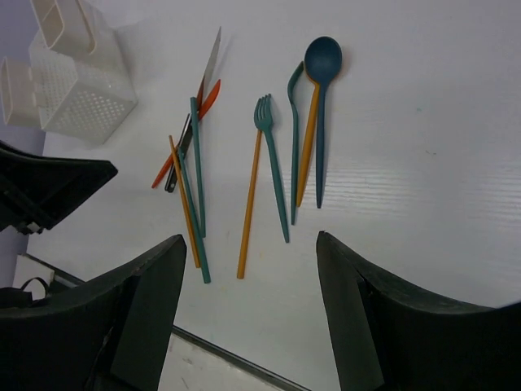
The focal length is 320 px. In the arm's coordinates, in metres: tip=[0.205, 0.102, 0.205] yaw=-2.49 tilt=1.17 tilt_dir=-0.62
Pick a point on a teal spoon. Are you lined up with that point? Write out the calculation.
Teal spoon: at (294, 79)
Spot straight below the gripper: (372, 250)
Error right in the image ≈ -0.064 m
Error up in the image ≈ 0.187 m
Image right, in the arm's axes = (cos(yaw), sin(yaw)) = (cos(-2.49), sin(-2.49)) = (-0.795, -0.606)
Image up, in the arm's axes = (-sin(yaw), cos(yaw)) = (0.606, -0.795)
Move = error right × image right + error up × image up = -0.064 × (-0.795, -0.606) + 0.187 × (0.606, -0.795) = (0.164, -0.110) m
Goal = tip + move = (0.205, 0.102) + (0.164, -0.110) = (0.369, -0.008) m
Length of the move = √(0.164² + (-0.110)²) = 0.197 m
Lined up (within 0.02 m)? 0.197 ≥ 0.02, so no
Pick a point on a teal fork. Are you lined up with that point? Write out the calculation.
Teal fork: at (263, 118)
Spot straight below the gripper: (372, 250)
Error right in the image ≈ -0.105 m
Error up in the image ≈ 0.151 m
Image right, in the arm's axes = (cos(yaw), sin(yaw)) = (cos(-2.49), sin(-2.49)) = (-0.795, -0.606)
Image up, in the arm's axes = (-sin(yaw), cos(yaw)) = (0.606, -0.795)
Move = error right × image right + error up × image up = -0.105 × (-0.795, -0.606) + 0.151 × (0.606, -0.795) = (0.175, -0.056) m
Goal = tip + move = (0.205, 0.102) + (0.175, -0.056) = (0.380, 0.046) m
Length of the move = √(0.175² + (-0.056)²) = 0.184 m
Lined up (within 0.02 m)? 0.184 ≥ 0.02, so no
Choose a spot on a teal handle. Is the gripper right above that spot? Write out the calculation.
Teal handle: at (192, 99)
Spot straight below the gripper: (372, 250)
Error right in the image ≈ -0.212 m
Error up in the image ≈ 0.206 m
Image right, in the arm's axes = (cos(yaw), sin(yaw)) = (cos(-2.49), sin(-2.49)) = (-0.795, -0.606)
Image up, in the arm's axes = (-sin(yaw), cos(yaw)) = (0.606, -0.795)
Move = error right × image right + error up × image up = -0.212 × (-0.795, -0.606) + 0.206 × (0.606, -0.795) = (0.293, -0.035) m
Goal = tip + move = (0.205, 0.102) + (0.293, -0.035) = (0.498, 0.067) m
Length of the move = √(0.293² + (-0.035)²) = 0.295 m
Lined up (within 0.02 m)? 0.295 ≥ 0.02, so no
